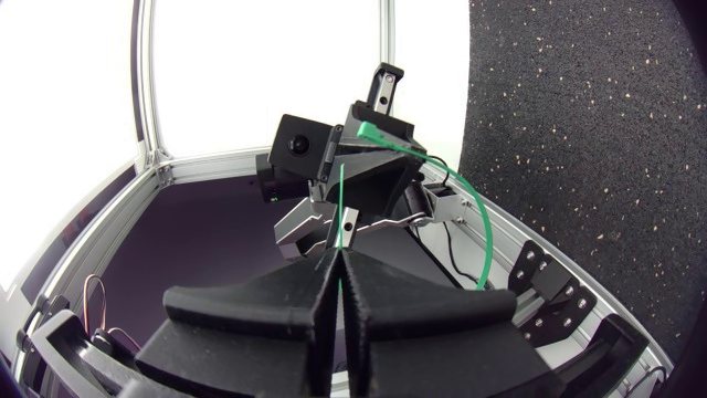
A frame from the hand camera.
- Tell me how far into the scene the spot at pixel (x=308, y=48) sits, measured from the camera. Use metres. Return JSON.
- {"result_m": 0.664}
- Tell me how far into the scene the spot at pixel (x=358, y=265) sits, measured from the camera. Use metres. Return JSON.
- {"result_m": 0.077}
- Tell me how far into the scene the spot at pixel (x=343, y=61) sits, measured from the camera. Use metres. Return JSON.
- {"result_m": 0.707}
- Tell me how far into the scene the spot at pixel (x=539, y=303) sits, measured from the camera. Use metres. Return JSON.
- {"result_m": 0.214}
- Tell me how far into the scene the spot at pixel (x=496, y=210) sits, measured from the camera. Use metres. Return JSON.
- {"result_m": 0.392}
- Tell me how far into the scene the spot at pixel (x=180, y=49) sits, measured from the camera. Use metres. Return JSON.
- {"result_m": 0.546}
